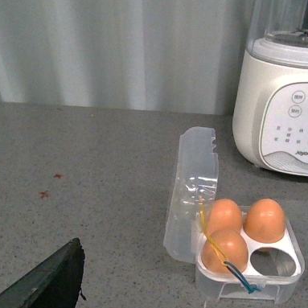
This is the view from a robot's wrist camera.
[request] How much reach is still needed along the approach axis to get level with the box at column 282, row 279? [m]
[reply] Roughly 0.12 m.
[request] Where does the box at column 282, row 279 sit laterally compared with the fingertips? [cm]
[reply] About 8 cm right.
